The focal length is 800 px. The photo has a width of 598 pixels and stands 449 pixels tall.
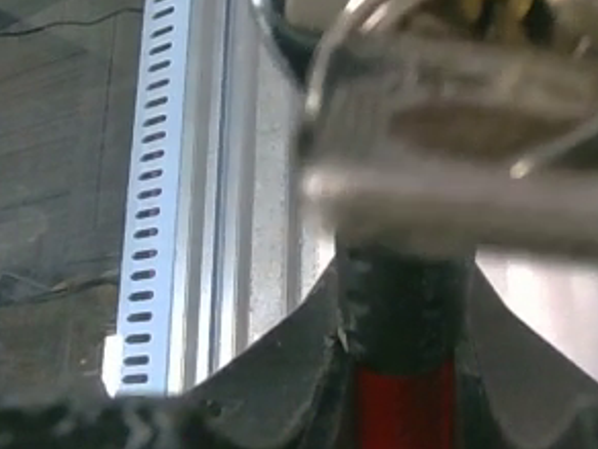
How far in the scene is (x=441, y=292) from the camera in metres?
0.092

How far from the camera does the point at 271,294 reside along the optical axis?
384mm

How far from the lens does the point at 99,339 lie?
0.445 meters

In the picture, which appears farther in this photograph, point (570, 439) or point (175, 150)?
point (175, 150)

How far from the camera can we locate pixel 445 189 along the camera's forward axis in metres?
0.066

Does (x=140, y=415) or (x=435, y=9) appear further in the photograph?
(x=435, y=9)

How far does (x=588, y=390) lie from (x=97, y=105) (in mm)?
446

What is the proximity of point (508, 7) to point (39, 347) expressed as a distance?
0.445 metres

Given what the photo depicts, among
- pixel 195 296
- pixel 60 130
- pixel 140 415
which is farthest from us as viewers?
pixel 60 130

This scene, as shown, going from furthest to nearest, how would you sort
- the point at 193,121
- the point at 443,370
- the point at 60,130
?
the point at 60,130
the point at 193,121
the point at 443,370

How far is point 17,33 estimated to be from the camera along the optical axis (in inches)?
22.40

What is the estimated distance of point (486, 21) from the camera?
6.6 centimetres

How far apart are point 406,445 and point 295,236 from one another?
0.279m

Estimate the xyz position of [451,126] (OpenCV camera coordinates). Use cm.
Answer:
(1.3, -0.8, 6.6)

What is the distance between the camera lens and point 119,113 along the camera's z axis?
18.78 inches

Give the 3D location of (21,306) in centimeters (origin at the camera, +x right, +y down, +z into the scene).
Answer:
(-15.7, 4.6, 48.9)

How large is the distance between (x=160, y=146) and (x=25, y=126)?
0.126 m

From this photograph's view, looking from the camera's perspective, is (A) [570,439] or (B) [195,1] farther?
(B) [195,1]

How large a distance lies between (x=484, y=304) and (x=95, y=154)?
401 millimetres

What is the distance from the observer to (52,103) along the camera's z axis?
51.9cm

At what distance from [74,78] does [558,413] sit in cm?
48.0

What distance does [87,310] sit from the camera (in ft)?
1.493

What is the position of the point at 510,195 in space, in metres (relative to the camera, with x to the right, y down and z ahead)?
(0.018, -0.002, 0.065)
